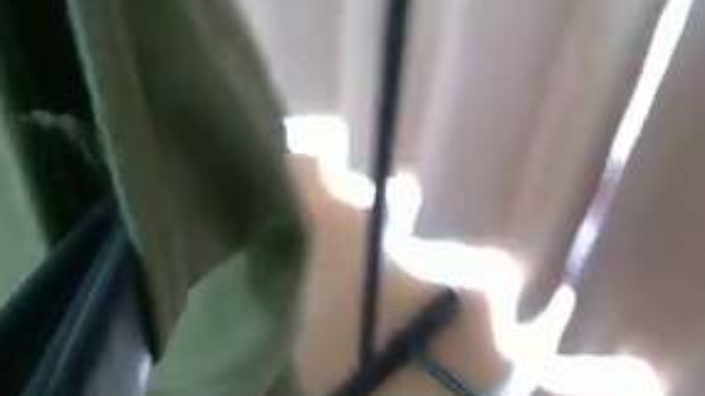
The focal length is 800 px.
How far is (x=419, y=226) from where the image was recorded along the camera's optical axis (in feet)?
4.03

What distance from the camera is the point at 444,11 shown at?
0.92 m

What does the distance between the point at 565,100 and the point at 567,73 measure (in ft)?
0.11

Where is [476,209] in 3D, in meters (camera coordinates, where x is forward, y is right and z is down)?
(1.101, 0.174, 0.016)

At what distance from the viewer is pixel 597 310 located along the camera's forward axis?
104.1cm

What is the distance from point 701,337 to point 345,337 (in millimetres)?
470

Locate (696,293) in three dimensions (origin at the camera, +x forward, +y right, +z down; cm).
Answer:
(89.0, 39.9, 11.0)

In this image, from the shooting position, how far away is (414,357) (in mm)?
1095

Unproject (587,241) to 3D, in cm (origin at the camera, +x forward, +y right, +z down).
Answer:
(97.8, 29.5, 5.4)

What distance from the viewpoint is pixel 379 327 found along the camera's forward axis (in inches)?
44.42

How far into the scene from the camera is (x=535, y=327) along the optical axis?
3.660 ft

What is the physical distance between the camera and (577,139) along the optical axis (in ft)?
2.86

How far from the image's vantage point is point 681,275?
2.924 ft

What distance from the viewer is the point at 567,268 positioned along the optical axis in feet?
3.41
